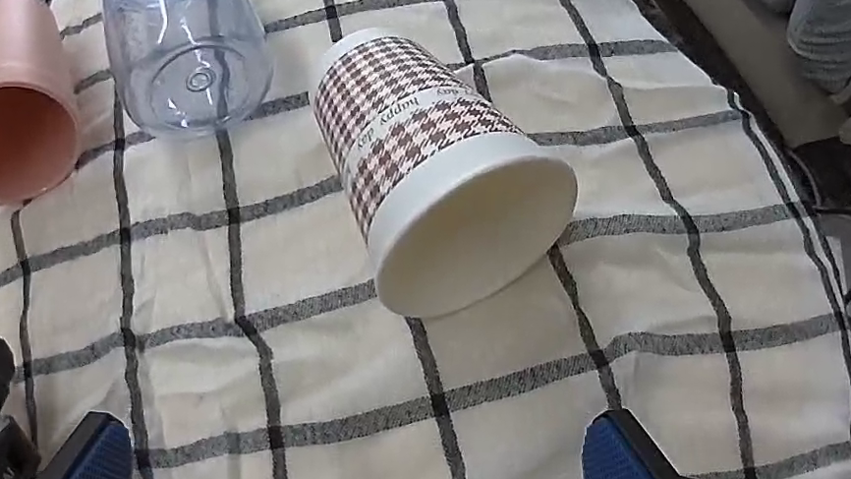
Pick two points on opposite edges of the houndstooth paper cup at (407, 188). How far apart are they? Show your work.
Actual span ≈ 6.1 cm
Endpoints: (364, 243), (482, 96)
Apparent span = sqrt((482 - 364)^2 + (243 - 96)^2) = 189 px
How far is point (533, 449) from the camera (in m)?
0.195
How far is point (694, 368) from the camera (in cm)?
19.6
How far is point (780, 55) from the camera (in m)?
0.540
